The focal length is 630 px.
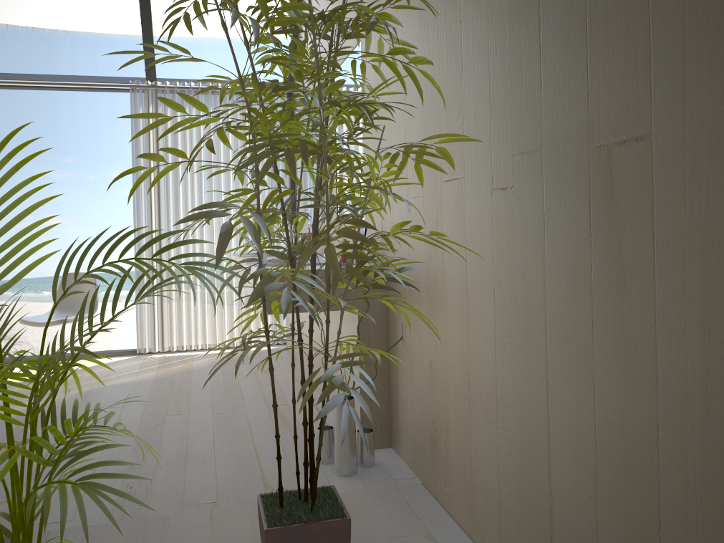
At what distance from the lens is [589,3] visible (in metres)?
1.24

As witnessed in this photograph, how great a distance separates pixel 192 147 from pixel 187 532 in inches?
134

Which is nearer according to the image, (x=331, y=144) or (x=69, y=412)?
(x=331, y=144)

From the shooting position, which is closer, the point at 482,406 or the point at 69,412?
the point at 482,406

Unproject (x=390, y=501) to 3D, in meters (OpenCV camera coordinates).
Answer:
(0.10, 0.79, 2.23)

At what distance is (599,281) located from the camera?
1.27 meters

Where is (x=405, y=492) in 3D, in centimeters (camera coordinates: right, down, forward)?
(15, 78, 230)

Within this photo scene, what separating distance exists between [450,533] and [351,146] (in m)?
1.95

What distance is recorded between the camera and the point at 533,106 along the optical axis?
147 centimetres

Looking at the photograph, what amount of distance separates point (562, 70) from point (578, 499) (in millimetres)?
918

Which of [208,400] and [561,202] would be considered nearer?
[561,202]

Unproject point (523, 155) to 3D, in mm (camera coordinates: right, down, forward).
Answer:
(393, -282, 1531)

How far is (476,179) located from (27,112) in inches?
570

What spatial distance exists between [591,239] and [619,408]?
331mm

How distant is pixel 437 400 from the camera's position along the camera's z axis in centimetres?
219

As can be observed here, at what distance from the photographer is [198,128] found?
4.87 m

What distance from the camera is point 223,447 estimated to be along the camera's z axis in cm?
282

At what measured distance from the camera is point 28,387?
1.24m

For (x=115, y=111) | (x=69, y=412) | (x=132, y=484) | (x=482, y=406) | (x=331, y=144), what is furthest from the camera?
(x=115, y=111)

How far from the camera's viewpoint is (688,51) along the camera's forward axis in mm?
998

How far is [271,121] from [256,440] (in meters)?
1.92

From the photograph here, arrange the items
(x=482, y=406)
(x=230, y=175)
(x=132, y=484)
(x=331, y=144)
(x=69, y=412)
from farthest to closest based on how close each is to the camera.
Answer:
1. (x=230, y=175)
2. (x=69, y=412)
3. (x=132, y=484)
4. (x=482, y=406)
5. (x=331, y=144)

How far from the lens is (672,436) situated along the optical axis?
1.09 m
